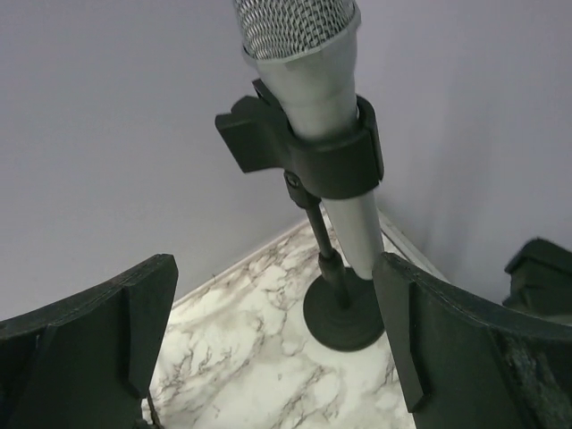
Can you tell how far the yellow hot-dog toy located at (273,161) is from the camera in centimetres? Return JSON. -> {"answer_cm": null}
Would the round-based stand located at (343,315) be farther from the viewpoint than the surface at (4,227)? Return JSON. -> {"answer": true}
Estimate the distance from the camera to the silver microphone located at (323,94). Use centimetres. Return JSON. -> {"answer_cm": 14.5}
